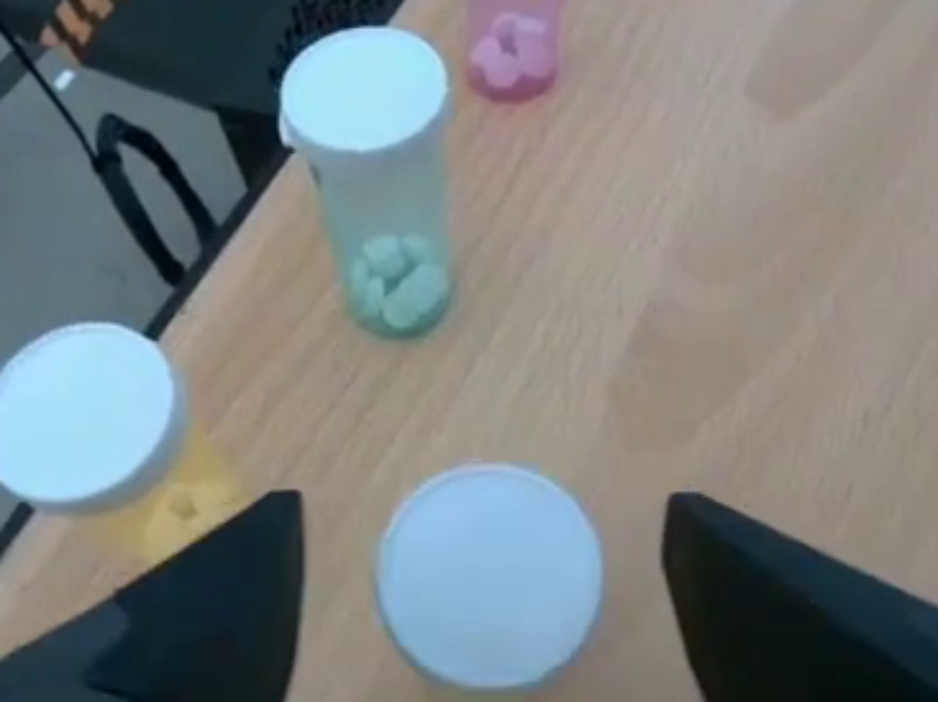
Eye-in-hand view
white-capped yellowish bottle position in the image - (488, 577)
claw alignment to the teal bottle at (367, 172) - 1.7 cm left; 4.4 cm up.
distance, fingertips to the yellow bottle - 5.5 cm.
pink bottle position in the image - (516, 3)
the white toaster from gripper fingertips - No white toaster in this image.
